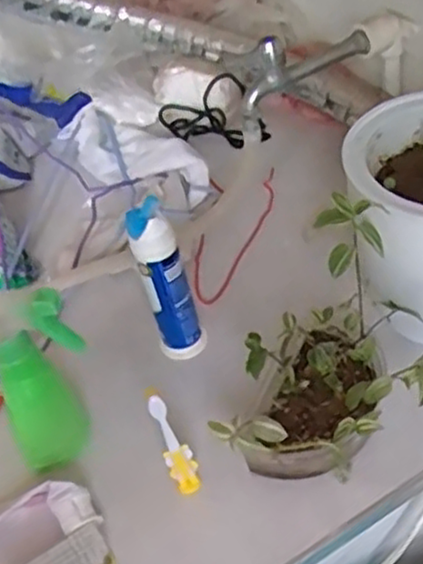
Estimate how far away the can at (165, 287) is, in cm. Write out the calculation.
Edge pixels: (141, 201), (192, 358)
Physical size across the line of sight: about 14.6 cm
Size in the image = sqrt((192 - 141)^2 + (358 - 201)^2) = 165 px
Focal length: about 730 px
Distance from the camera = focal length * physical size / size in the image = 730 * 14.6 / 165 = 64.6 cm
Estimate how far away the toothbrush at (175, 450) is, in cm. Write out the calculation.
Edge pixels: (148, 388), (194, 493)
Physical size across the line of sight: about 8.6 cm
Size in the image = sqrt((194 - 148)^2 + (493 - 388)^2) = 115 px
Distance from the camera = focal length * physical size / size in the image = 730 * 8.6 / 115 = 54.6 cm
